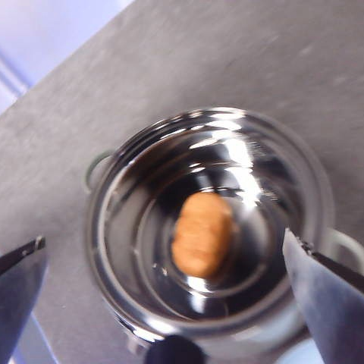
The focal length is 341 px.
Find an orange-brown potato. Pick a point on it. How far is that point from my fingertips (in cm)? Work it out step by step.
Where the fingertips would meet: at (168, 247), depth ~ 13.4 cm
Orange-brown potato: at (203, 234), depth ~ 34.4 cm
Ahead = object depth - fingertip depth = 34.4 - 13.4 = 21.0 cm
Right of the fingertips ~ 3.4 cm
Down from the fingertips ~ 2.8 cm
Straight-line distance = sqrt(ahead**2 + right**2 + down**2) = sqrt(21.0**2 + 3.4**2 + 2.8**2) = 21.5 cm
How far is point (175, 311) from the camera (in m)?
0.363
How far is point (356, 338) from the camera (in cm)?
8.6
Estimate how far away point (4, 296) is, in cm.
9.4
